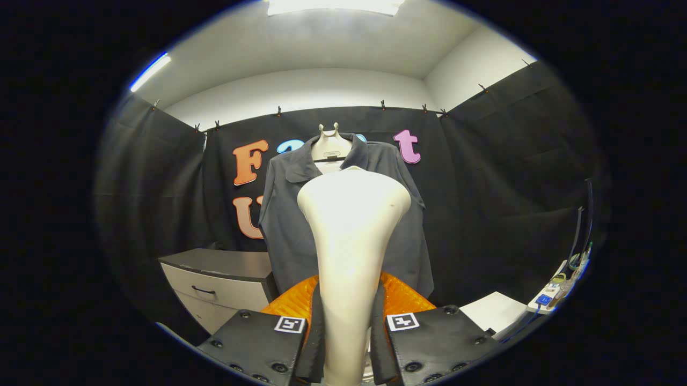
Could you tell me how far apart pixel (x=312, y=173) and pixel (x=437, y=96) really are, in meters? My estimate is 2.25 meters.
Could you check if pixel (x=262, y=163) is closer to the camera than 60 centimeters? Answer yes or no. no
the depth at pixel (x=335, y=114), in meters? That's 1.18 meters.
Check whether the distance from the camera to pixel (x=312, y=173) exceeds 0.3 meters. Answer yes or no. yes
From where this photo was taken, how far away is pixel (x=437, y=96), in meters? Estimated at 1.64 meters.
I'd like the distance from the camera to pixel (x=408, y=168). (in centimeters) Close to 113 centimeters.
